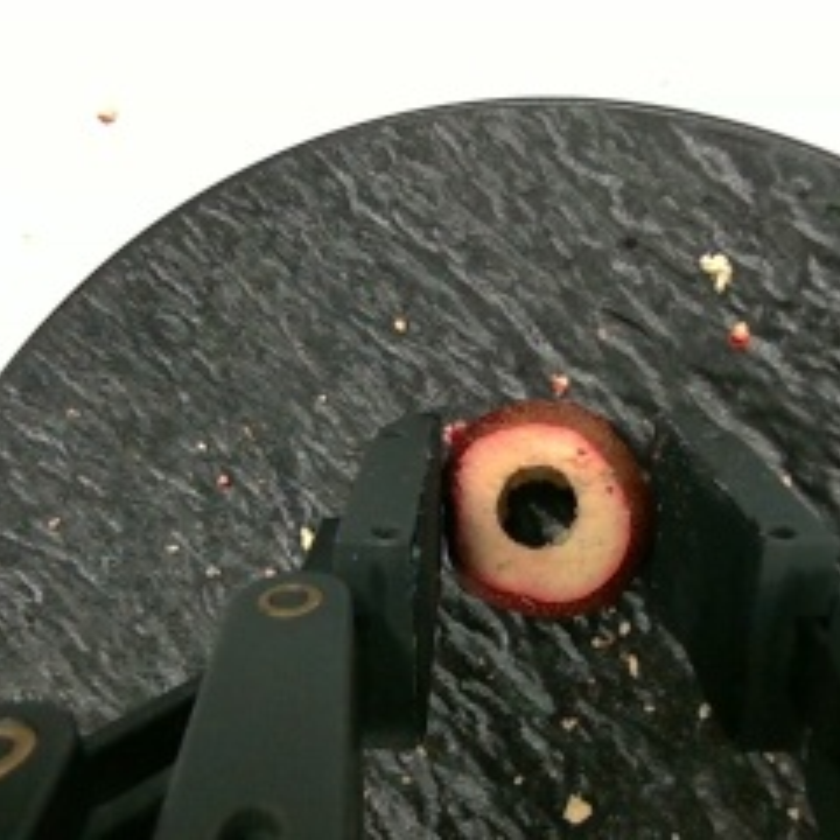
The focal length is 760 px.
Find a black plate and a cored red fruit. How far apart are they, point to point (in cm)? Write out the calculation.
Black plate: pixel (505, 222), depth ≈ 12.0 cm
Cored red fruit: pixel (516, 512), depth ≈ 9.3 cm
Gap across the image ≈ 4.2 cm
Depth gap = 12.0 - 9.3 = 2.7 cm
Distance = sqrt(gap across the image^2 + depth gap^2) = sqrt(4.2^2 + 2.7^2) = 5.0 cm
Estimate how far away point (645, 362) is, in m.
0.12
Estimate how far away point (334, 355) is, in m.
0.13
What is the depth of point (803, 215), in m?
0.11
